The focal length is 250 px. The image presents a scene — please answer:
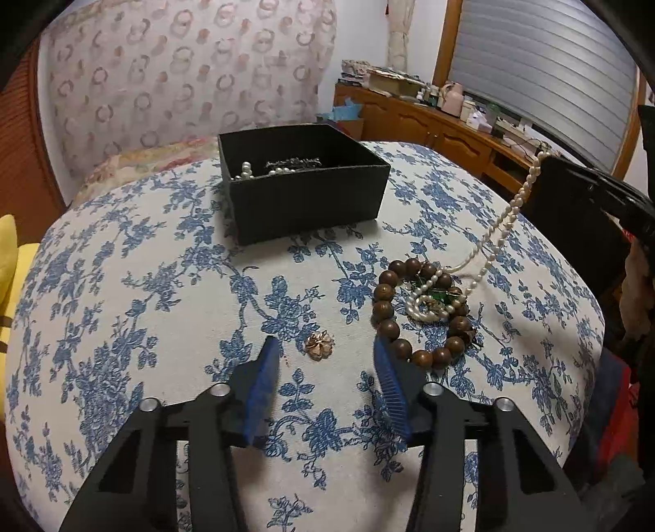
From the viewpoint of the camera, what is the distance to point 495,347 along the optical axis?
15.0cm

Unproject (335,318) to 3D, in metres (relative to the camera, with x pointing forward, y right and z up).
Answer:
(0.155, 0.005, -0.025)

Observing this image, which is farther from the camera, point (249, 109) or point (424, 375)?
point (249, 109)

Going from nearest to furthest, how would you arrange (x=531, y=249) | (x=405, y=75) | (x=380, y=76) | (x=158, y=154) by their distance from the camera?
(x=531, y=249) < (x=158, y=154) < (x=405, y=75) < (x=380, y=76)

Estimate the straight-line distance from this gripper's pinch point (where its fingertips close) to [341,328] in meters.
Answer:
0.022

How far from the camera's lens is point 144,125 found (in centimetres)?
123.4

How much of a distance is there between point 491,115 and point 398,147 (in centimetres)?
142.0

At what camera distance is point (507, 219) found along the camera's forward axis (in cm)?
27.9

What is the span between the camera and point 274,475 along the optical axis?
0.297 ft

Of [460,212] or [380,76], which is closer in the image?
[460,212]

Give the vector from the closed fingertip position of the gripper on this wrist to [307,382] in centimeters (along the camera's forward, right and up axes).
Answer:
(-0.4, -1.0, -2.0)

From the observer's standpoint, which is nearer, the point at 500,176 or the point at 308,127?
the point at 308,127

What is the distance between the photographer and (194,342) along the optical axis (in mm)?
131

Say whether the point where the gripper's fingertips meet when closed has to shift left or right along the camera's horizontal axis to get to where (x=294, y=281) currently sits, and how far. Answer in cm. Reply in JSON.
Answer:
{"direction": "left", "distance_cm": 2.2}

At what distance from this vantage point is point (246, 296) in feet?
0.517

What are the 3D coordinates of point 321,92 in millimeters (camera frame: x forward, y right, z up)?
(1775, -50, 1638)

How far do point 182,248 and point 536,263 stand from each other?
0.374 metres

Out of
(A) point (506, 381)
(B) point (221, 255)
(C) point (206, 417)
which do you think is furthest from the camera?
(B) point (221, 255)

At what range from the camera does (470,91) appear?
48.29 inches

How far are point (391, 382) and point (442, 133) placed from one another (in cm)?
155.2

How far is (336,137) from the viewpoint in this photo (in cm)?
24.7

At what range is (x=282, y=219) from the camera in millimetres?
184

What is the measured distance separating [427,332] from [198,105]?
2.082 m

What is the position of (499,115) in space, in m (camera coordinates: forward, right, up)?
(1.136, 1.167, 1.106)

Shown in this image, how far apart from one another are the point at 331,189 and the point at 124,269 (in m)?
0.181

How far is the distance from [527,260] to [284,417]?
0.971 ft

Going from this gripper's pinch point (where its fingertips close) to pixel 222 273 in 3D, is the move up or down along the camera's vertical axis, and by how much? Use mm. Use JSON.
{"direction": "up", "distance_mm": 39}
